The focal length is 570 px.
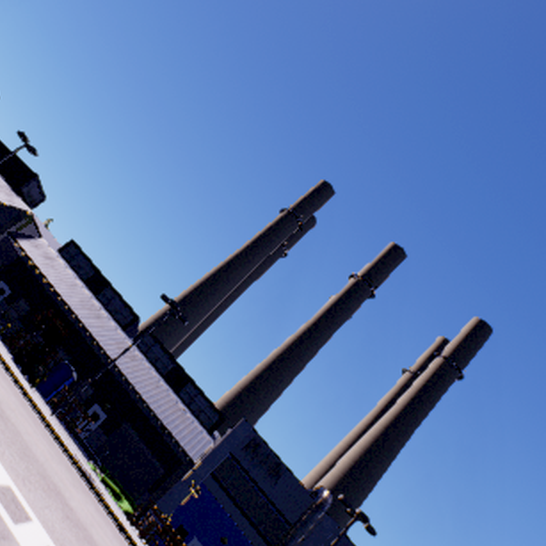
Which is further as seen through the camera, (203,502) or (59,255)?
(59,255)

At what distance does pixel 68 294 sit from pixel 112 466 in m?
14.3

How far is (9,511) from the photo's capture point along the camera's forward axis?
35.2 ft

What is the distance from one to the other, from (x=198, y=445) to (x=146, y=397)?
562 cm

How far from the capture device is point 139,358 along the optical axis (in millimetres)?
50515

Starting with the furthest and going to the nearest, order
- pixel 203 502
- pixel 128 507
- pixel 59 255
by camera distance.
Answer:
pixel 59 255, pixel 203 502, pixel 128 507

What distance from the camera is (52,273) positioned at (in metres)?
47.7

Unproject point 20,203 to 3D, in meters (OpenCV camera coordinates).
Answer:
(-22.01, -5.94, 46.11)

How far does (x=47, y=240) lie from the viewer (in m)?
54.3

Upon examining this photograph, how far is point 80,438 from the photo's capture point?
45.3 metres

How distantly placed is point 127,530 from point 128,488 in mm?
20220

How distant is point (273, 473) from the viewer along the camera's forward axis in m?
43.4

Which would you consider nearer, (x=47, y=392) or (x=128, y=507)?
(x=128, y=507)

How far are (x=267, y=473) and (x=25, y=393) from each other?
19.7 meters

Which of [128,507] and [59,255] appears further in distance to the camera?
[59,255]

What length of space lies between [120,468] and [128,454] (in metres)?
1.24

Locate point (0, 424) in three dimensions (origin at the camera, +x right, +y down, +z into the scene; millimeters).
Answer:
(-8003, 4320, 16448)

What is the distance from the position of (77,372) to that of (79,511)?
31.6 metres

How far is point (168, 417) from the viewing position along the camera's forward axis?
45.8 m

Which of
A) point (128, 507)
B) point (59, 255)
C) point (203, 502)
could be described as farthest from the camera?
point (59, 255)

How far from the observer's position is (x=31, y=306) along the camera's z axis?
5047cm

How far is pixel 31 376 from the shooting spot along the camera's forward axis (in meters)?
38.4

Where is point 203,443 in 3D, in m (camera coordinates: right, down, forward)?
(-6.09, 13.15, 48.24)
